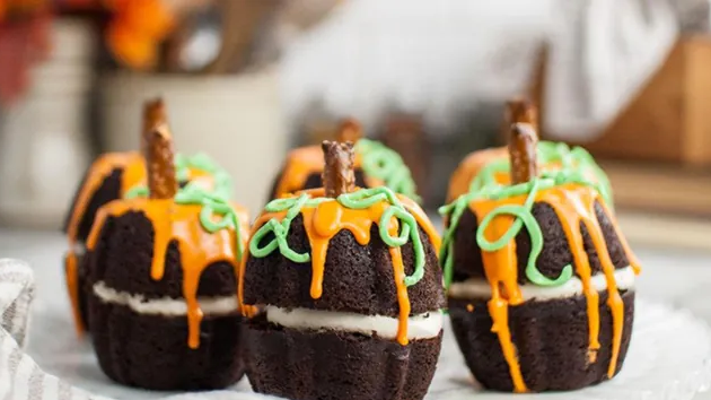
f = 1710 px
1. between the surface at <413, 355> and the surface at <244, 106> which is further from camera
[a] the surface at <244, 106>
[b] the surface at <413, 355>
a
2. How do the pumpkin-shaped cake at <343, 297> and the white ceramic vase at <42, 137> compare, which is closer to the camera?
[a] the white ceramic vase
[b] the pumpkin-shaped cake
b
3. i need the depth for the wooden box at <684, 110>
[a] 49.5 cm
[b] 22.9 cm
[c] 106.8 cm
c
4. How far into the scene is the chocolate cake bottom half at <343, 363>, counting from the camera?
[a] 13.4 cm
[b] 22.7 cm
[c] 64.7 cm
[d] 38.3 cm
c
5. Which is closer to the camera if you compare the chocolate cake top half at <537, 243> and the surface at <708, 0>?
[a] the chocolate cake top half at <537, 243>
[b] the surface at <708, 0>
a
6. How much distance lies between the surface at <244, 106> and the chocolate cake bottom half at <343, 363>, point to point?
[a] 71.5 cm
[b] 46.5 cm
b
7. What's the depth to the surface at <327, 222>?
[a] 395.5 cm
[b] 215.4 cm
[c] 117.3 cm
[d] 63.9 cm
d
